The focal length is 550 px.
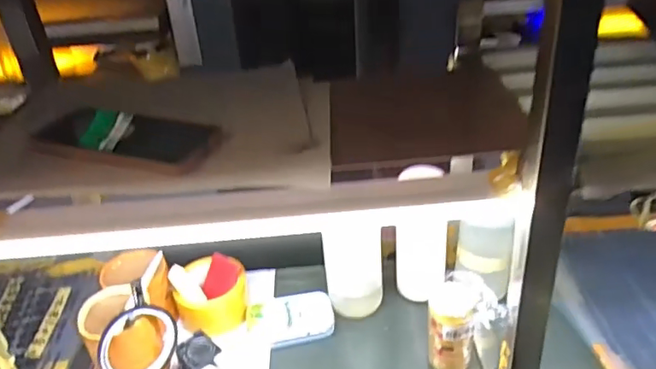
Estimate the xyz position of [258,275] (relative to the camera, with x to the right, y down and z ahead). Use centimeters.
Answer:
(-10.5, 13.7, 82.1)

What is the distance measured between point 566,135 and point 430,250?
0.36 m

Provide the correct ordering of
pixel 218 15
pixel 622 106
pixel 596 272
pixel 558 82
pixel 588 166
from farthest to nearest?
1. pixel 218 15
2. pixel 596 272
3. pixel 622 106
4. pixel 588 166
5. pixel 558 82

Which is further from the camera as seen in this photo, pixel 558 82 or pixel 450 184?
pixel 450 184

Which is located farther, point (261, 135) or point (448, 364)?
point (448, 364)

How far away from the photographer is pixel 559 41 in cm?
36.7

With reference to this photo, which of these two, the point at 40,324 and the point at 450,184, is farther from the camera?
the point at 40,324

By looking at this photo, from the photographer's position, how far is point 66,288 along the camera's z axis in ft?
2.63

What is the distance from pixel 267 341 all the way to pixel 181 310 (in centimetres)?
12.2

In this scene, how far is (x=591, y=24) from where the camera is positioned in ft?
1.18

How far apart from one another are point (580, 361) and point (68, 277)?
71.0 centimetres

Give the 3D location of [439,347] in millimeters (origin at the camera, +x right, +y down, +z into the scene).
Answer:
(128, 188, 630)

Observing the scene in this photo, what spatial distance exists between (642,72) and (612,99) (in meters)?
0.05

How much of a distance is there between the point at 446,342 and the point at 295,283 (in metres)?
0.27

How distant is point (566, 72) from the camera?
37.8 cm

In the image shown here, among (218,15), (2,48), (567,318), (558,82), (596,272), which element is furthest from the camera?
(218,15)

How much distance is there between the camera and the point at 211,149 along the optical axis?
46.8cm

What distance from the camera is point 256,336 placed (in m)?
0.70

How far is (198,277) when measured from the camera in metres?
0.74

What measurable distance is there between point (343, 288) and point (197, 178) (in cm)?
34.0

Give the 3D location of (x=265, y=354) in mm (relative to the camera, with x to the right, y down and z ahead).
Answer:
(-78, 211, 682)

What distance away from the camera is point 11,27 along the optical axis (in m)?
0.60

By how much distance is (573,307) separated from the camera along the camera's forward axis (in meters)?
0.71
